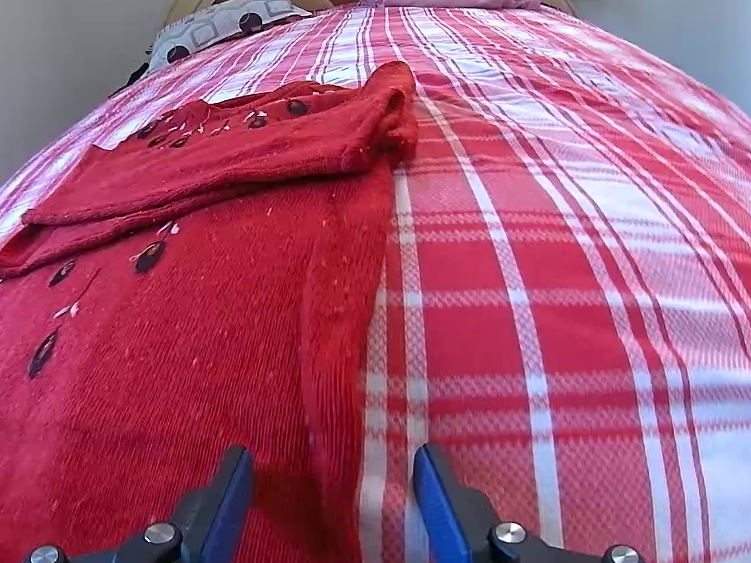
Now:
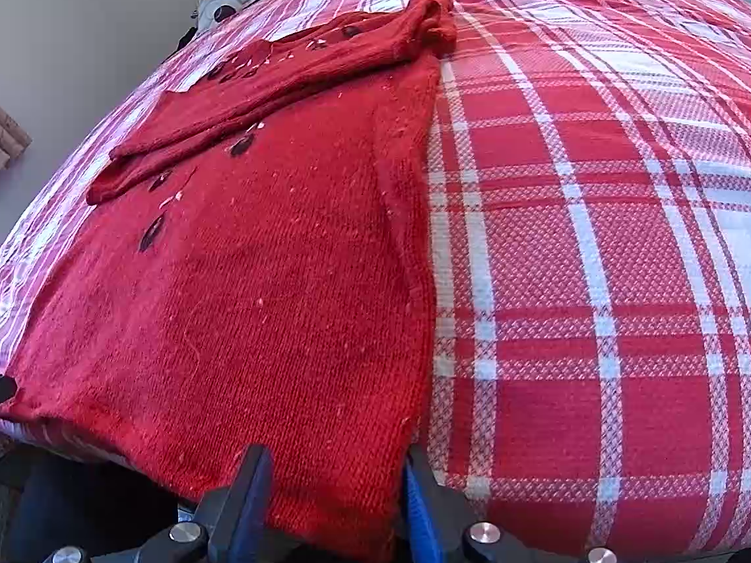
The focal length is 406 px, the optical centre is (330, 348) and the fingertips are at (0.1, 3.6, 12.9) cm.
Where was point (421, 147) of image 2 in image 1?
[360, 338]
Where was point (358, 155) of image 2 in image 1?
[280, 328]
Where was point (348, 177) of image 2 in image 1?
[264, 364]
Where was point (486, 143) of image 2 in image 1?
[444, 335]
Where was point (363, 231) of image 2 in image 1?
[277, 461]
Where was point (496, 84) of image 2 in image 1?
[462, 229]
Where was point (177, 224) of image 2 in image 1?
[67, 359]
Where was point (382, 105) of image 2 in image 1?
[318, 249]
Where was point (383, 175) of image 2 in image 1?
[307, 382]
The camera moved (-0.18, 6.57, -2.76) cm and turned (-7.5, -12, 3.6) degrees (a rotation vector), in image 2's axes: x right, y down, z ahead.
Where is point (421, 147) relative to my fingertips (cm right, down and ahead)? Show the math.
Match in image 1: (360, 338)
Lens distortion: too large to triangulate
Estimated depth: about 16.3 cm
Right of the camera: about 4.1 cm
Down from the camera: about -9.0 cm
From the fingertips = (right, down, depth) - fingertips = (4.1, -9.0, 16.3) - (0.1, 3.6, 12.9) = (4.0, -12.6, 3.4) cm
Between the fingers? no
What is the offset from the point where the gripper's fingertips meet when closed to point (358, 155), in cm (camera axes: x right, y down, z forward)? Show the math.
Match in image 1: (280, 328)
Lens distortion: too large to triangulate
Estimated depth: about 18.1 cm
Right of the camera: about 1.4 cm
Down from the camera: about -9.4 cm
From the fingertips = (right, down, depth) - fingertips = (1.4, -9.4, 18.1) - (0.1, 3.6, 12.9) = (1.3, -13.0, 5.2) cm
Between the fingers? no
